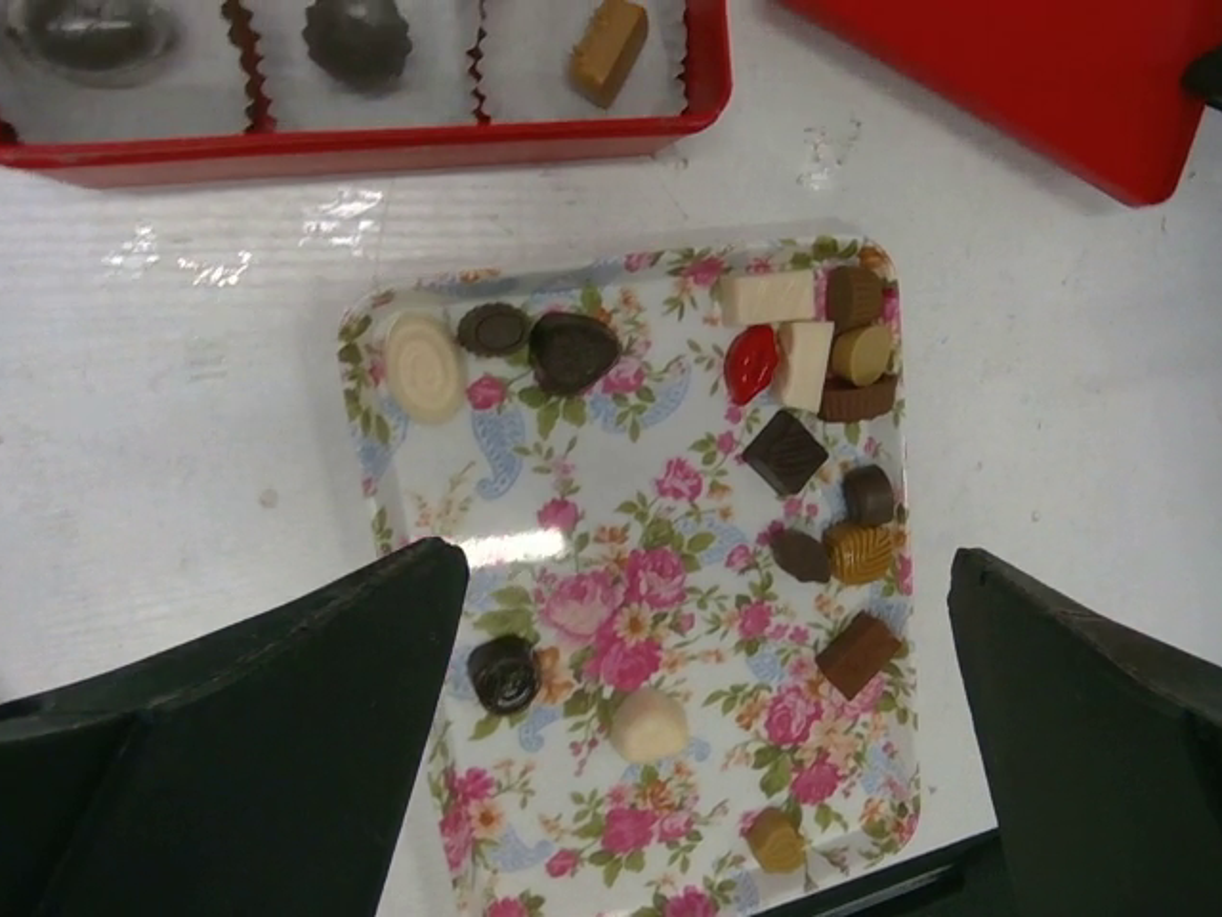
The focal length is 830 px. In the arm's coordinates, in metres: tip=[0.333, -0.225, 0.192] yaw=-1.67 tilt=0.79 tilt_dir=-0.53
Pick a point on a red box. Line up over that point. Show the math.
Red box: pixel (266, 153)
Going straight down, the gripper lands at: (536, 433)
Offset right in the image ≈ -0.078 m
Offset up in the image ≈ 0.086 m
Image right, in the arm's axes = (cos(yaw), sin(yaw)) = (cos(-1.67), sin(-1.67)) = (-0.099, -0.995)
Image up, in the arm's axes = (-sin(yaw), cos(yaw)) = (0.995, -0.099)
Move = offset right · image right + offset up · image up = -0.078 · (-0.099, -0.995) + 0.086 · (0.995, -0.099) = (0.093, 0.069) m
Target = tip + move = (0.333, -0.225) + (0.093, 0.069) = (0.426, -0.156) m
Length of the move = √(0.093² + 0.069²) = 0.116 m
Lined up to begin with (within 0.02 m)? 0.116 ≥ 0.02, so no
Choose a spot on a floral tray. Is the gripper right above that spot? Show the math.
Floral tray: pixel (590, 491)
Going straight down, the gripper lands at: (536, 433)
Offset right in the image ≈ 0.019 m
Offset up in the image ≈ -0.024 m
Image right, in the arm's axes = (cos(yaw), sin(yaw)) = (cos(-1.67), sin(-1.67)) = (-0.099, -0.995)
Image up, in the arm's axes = (-sin(yaw), cos(yaw)) = (0.995, -0.099)
Move = offset right · image right + offset up · image up = 0.019 · (-0.099, -0.995) + (-0.024) · (0.995, -0.099) = (-0.026, -0.017) m
Target = tip + move = (0.333, -0.225) + (-0.026, -0.017) = (0.307, -0.242) m
Length of the move = √((-0.026)² + (-0.017)²) = 0.031 m
Lined up (within 0.02 m)? 0.031 ≥ 0.02, so no
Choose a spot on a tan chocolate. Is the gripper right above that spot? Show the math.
Tan chocolate: pixel (613, 39)
Going straight down, the gripper lands at: (536, 433)
Offset right in the image ≈ 0.026 m
Offset up in the image ≈ 0.134 m
Image right, in the arm's axes = (cos(yaw), sin(yaw)) = (cos(-1.67), sin(-1.67)) = (-0.099, -0.995)
Image up, in the arm's axes = (-sin(yaw), cos(yaw)) = (0.995, -0.099)
Move = offset right · image right + offset up · image up = 0.026 · (-0.099, -0.995) + 0.134 · (0.995, -0.099) = (0.131, -0.039) m
Target = tip + move = (0.333, -0.225) + (0.131, -0.039) = (0.464, -0.264) m
Length of the move = √(0.131² + (-0.039)²) = 0.137 m
Lined up (within 0.02 m)? 0.137 ≥ 0.02, so no
